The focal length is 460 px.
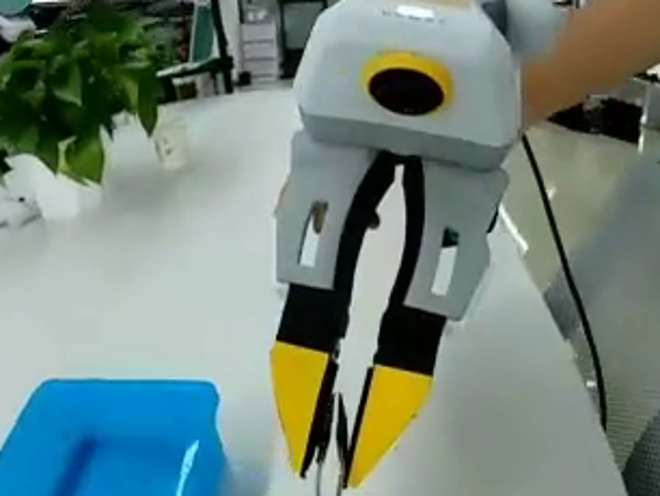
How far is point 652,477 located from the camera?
0.21 metres

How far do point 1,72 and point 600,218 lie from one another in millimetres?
775

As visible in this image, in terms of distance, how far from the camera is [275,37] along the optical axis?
595.8 cm

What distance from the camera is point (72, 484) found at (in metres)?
0.22

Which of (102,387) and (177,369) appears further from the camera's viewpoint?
(177,369)

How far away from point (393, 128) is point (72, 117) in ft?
1.78

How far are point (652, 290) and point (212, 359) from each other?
0.34 m

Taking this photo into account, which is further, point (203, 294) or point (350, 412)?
point (203, 294)

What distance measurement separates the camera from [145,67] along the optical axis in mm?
568

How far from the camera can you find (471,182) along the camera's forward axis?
0.544 feet

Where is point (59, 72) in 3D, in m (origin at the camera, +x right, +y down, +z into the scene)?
(-0.338, -0.245, 0.483)

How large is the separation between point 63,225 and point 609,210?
0.70 m

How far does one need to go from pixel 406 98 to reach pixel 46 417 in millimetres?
259

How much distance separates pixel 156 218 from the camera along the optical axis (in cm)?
58.8

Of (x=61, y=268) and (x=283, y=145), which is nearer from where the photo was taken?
(x=61, y=268)

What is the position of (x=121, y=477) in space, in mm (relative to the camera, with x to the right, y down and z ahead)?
(-126, 132, 225)

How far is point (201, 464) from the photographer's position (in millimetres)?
202

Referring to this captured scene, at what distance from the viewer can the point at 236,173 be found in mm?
737

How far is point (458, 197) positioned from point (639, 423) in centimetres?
23.2

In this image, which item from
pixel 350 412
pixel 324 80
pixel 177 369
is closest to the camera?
pixel 324 80

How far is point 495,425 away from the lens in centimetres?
25.6

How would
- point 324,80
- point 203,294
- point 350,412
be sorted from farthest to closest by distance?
1. point 203,294
2. point 350,412
3. point 324,80

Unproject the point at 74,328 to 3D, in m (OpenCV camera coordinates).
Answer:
(-0.236, 0.066, 0.369)
